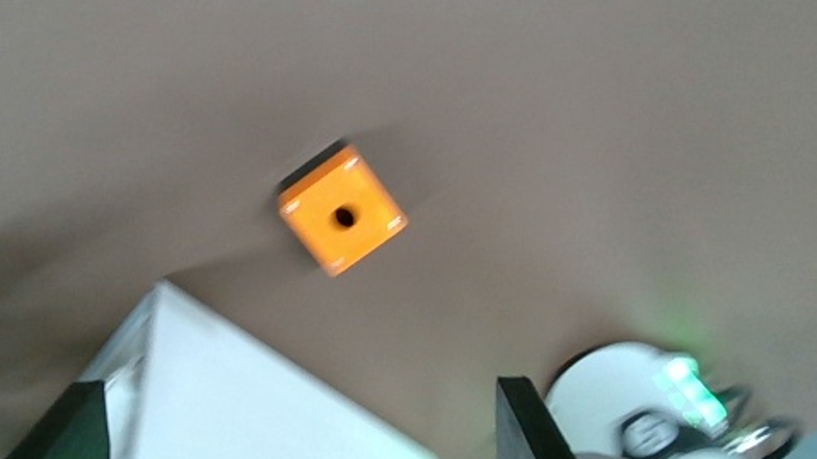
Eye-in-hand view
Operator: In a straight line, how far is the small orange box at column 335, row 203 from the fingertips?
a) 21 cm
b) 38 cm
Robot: b
